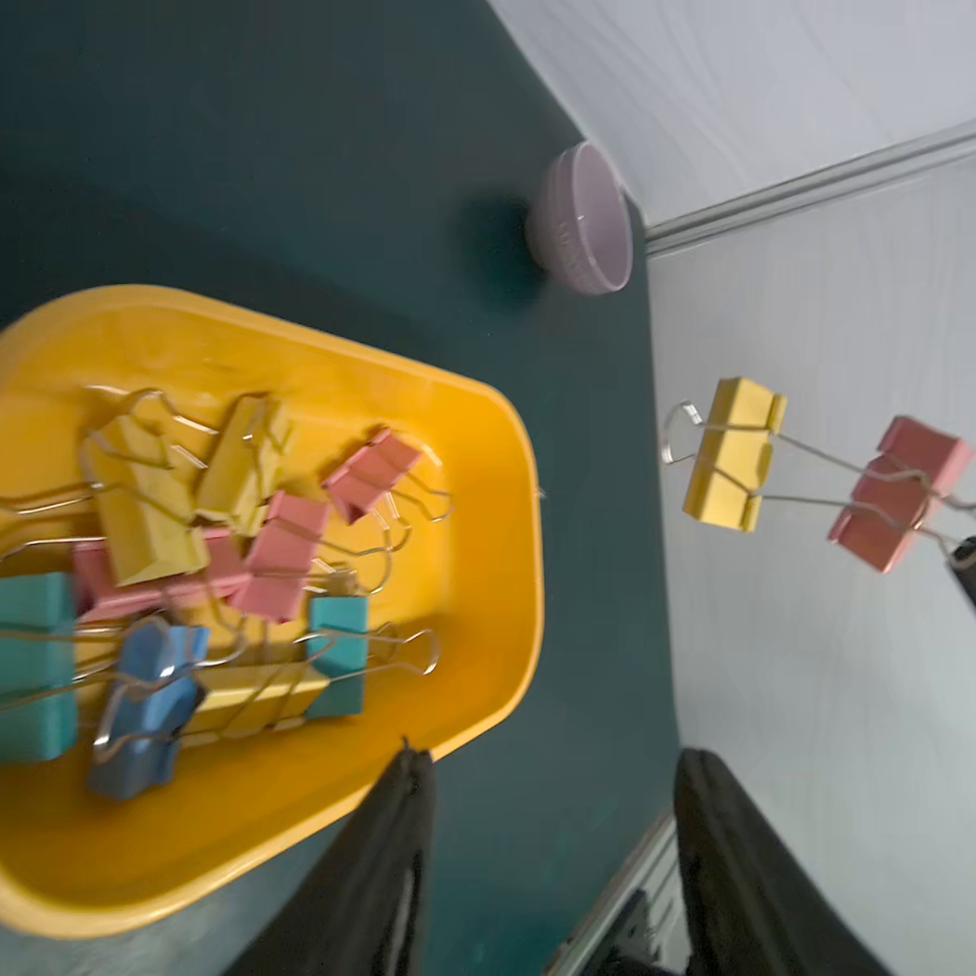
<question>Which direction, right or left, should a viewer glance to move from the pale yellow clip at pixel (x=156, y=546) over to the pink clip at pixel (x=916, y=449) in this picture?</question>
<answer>right</answer>
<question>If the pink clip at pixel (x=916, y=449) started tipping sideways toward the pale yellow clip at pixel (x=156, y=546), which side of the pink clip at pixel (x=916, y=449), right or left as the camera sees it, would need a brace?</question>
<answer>left</answer>
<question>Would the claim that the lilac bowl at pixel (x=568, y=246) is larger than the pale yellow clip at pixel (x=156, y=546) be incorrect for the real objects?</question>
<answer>no</answer>
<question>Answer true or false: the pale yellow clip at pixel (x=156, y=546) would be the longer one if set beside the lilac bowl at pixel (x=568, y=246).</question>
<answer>false</answer>
